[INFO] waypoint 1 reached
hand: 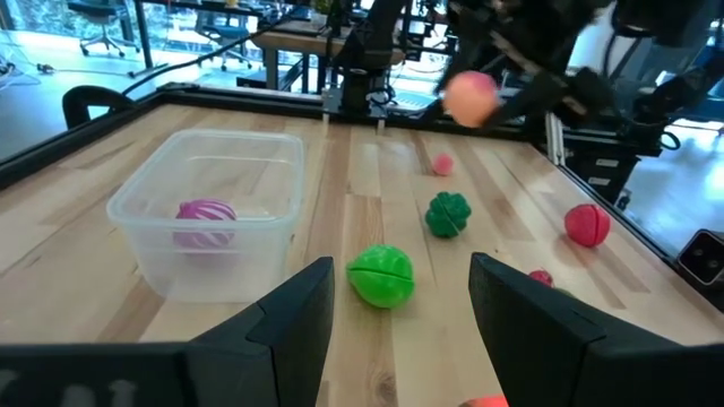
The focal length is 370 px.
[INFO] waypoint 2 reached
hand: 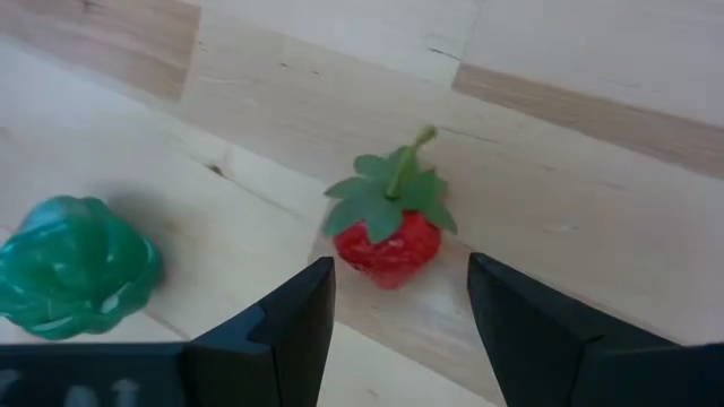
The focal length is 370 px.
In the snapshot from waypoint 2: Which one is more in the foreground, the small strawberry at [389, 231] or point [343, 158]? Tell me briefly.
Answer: It looks like the small strawberry at [389, 231] is nearer.
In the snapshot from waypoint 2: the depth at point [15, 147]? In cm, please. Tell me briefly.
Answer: The depth is 18.2 cm.
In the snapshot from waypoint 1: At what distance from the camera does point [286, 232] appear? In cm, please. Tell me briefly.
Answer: Roughly 25.6 cm from the viewpoint.
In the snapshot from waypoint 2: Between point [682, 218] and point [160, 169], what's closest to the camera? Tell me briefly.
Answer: It's point [682, 218].
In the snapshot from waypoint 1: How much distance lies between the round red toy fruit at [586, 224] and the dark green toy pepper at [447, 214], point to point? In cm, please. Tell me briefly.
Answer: About 16.8 cm apart.
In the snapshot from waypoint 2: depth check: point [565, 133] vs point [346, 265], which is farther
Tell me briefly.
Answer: Point [346, 265] is deeper.
